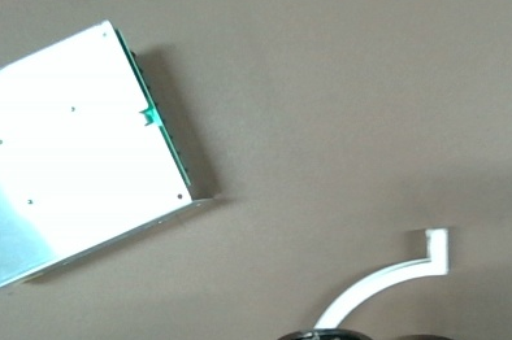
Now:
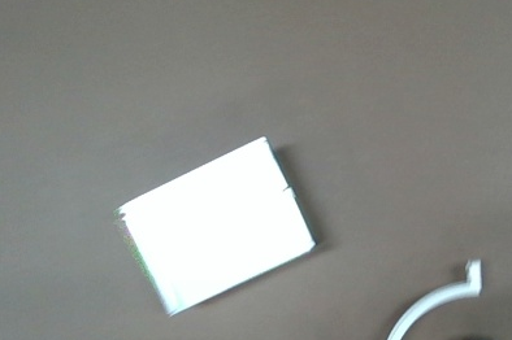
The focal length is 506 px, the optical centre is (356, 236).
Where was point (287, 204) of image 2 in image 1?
[151, 133]
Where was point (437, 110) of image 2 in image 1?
out of view
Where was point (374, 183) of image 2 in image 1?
[296, 107]
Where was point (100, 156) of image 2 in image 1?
out of view
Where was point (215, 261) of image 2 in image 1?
[39, 218]
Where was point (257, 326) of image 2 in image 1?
[124, 314]
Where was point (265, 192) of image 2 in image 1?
[116, 111]
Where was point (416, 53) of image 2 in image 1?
out of view
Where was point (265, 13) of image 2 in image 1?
out of view
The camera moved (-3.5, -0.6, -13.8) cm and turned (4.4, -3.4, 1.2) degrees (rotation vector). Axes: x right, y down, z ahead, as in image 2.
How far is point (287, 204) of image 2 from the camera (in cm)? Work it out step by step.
In image 1: (151, 133)
Lens distortion: small
Without the rotation = (151, 133) rotated by (-4.4, 3.4, -1.2) degrees = (186, 179)
Shift in x = 186 - 287 = -101 px
Pixels from centre = 186 - 356 = -170 px
Depth = (focal length * move right - pixels from centre * move ahead) / shift = (506 * (-3.5) - (-170) * (-13.8)) / (-101) = (-1771 - 2346) / (-101) = -4117 / (-101) = 40.8 cm
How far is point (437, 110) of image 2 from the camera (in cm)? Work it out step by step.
In image 1: out of view, so can't triangulate
Depth: about 43.2 cm
